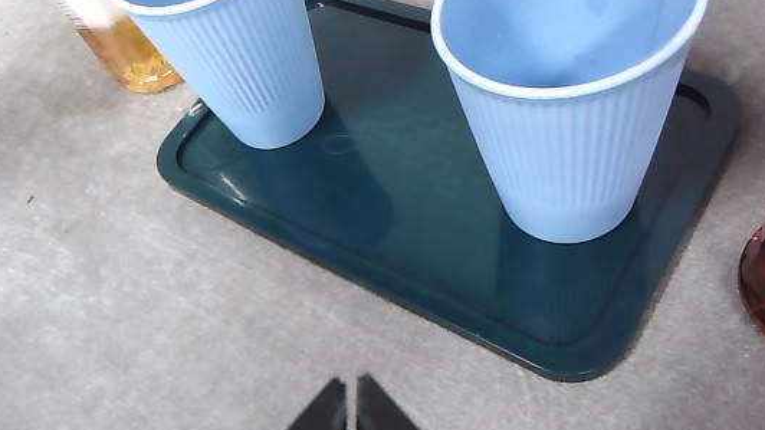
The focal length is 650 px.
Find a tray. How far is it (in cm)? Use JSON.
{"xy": [383, 194], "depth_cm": 32.3}
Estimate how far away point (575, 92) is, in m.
0.189
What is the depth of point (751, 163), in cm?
28.2
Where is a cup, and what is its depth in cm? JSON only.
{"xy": [564, 22], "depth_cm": 25.6}
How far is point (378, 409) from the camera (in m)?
0.106
